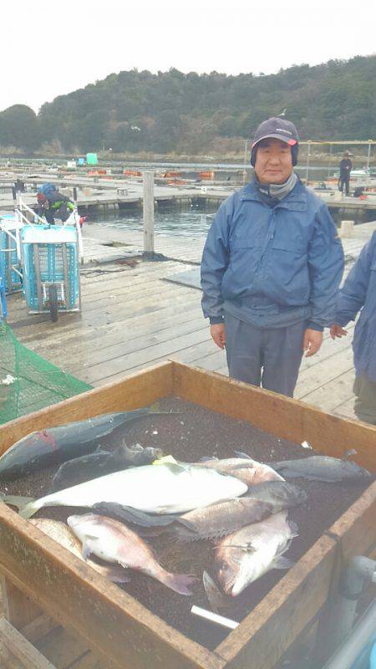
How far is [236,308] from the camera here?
2.72 m

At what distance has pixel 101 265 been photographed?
27.3 ft

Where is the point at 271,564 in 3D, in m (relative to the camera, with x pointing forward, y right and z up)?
(1.37, 0.23, -0.64)

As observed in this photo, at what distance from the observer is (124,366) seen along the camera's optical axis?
174 inches

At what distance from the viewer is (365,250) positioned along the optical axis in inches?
108

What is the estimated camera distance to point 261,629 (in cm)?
108

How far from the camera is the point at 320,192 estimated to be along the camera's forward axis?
22.2 metres

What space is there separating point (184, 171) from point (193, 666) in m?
42.8

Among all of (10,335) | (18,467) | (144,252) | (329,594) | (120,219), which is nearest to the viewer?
(329,594)

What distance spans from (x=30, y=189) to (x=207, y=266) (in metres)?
25.7

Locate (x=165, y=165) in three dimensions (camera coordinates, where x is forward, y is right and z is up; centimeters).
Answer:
(5944, -278, 2050)

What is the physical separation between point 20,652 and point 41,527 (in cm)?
47

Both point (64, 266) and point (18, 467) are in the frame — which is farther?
point (64, 266)

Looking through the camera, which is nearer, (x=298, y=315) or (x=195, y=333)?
(x=298, y=315)

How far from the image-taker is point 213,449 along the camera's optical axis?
2025 millimetres

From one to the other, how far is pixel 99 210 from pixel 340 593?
67.4ft

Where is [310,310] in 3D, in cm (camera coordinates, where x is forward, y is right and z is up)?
(268, 67, 13)

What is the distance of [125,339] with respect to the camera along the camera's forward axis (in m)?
5.07

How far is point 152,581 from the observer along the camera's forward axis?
4.47 feet

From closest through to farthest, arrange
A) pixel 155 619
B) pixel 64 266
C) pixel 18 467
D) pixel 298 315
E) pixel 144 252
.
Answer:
pixel 155 619 < pixel 18 467 < pixel 298 315 < pixel 64 266 < pixel 144 252

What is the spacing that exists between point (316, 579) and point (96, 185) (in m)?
28.4

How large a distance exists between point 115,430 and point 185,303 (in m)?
4.33

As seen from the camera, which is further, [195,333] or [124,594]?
[195,333]
